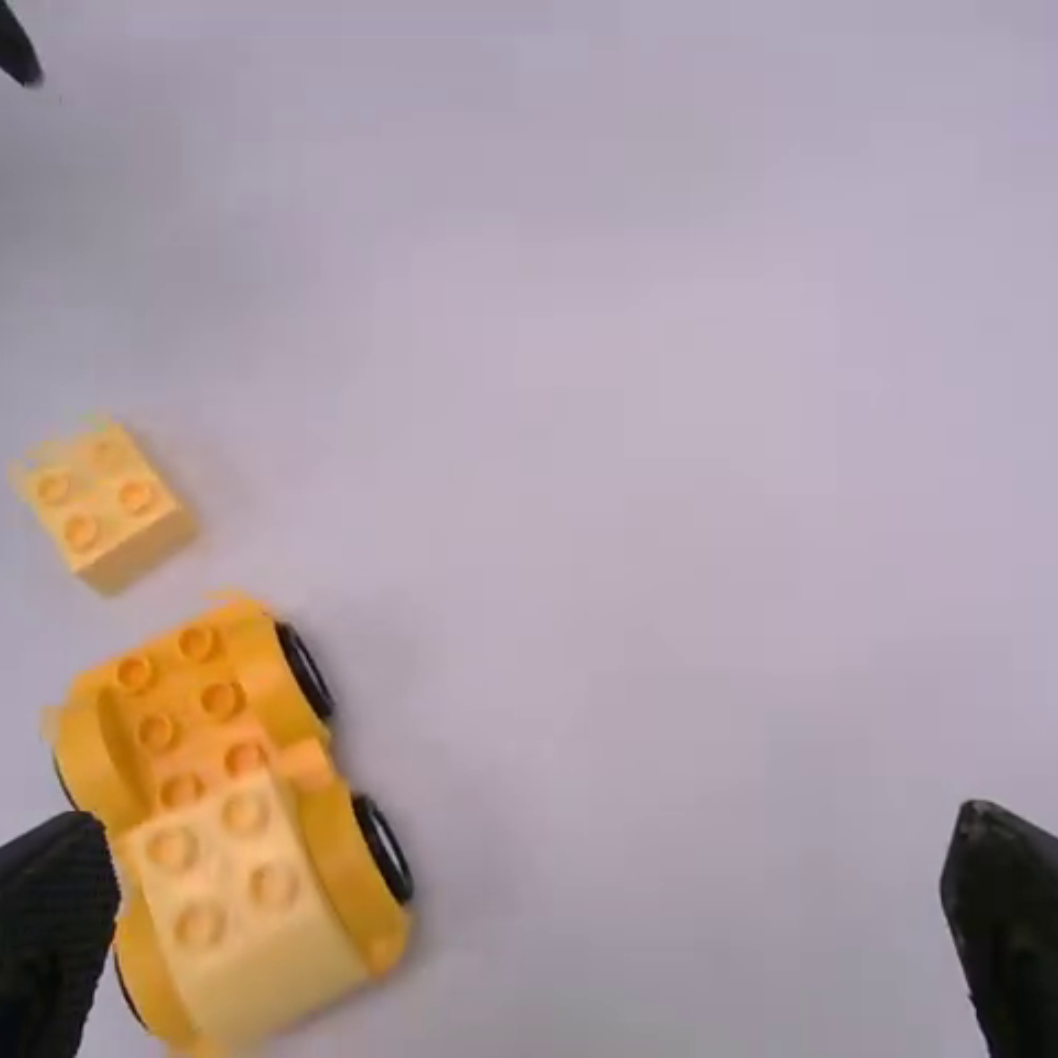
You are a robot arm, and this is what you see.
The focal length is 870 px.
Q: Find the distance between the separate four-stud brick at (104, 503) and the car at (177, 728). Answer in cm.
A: 6.7 cm
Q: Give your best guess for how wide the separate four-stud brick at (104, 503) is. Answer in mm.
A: 33 mm
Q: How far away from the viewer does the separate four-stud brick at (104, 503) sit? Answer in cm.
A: 23.0 cm
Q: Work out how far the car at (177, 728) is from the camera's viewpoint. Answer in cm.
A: 20.3 cm
